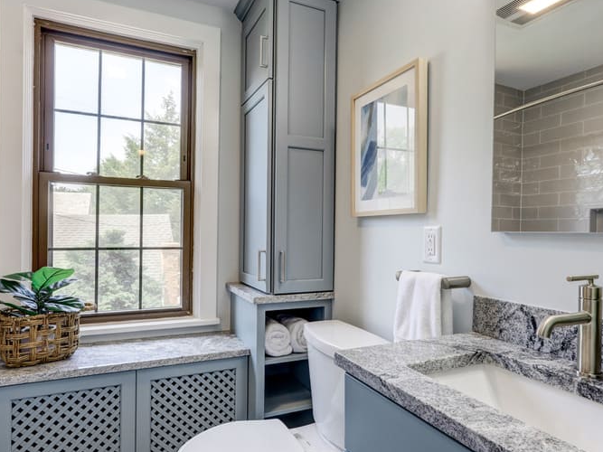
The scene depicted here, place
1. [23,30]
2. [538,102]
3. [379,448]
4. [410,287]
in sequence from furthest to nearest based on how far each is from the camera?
1. [23,30]
2. [410,287]
3. [538,102]
4. [379,448]

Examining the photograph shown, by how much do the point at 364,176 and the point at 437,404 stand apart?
3.68 feet

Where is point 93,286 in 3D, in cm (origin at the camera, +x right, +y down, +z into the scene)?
(-107, 31, 197)

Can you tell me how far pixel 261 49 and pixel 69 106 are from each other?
3.34 feet

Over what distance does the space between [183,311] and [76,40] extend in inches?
59.4

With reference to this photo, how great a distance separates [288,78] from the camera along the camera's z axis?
6.01 feet

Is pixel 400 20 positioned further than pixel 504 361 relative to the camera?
Yes

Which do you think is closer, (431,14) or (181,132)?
(431,14)

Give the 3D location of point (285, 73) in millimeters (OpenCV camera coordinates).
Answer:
(-77, -710, 1822)

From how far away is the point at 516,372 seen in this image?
2.99ft

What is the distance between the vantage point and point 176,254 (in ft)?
7.08

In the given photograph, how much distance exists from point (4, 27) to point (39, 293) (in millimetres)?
1224

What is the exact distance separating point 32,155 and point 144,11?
36.4 inches

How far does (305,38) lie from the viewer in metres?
1.88

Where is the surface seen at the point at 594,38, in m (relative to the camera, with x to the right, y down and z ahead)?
(0.68, -0.43, 0.92)

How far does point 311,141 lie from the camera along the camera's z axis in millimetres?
1874

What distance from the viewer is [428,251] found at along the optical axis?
1342 mm

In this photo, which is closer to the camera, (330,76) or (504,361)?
(504,361)

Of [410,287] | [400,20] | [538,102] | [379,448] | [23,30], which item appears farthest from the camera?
[23,30]

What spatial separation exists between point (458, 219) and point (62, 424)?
1.71 meters

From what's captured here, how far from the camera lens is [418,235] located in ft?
4.62

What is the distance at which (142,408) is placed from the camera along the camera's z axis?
5.42 ft

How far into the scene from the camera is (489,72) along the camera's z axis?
1150mm
